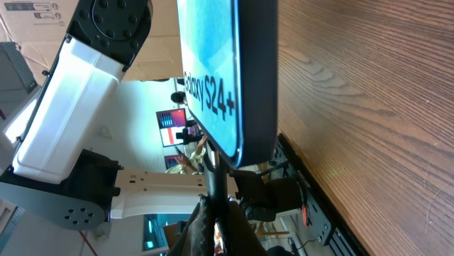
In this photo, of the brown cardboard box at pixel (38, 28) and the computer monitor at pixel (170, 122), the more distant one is the computer monitor.
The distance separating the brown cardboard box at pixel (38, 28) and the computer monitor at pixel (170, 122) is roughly 2.478m.
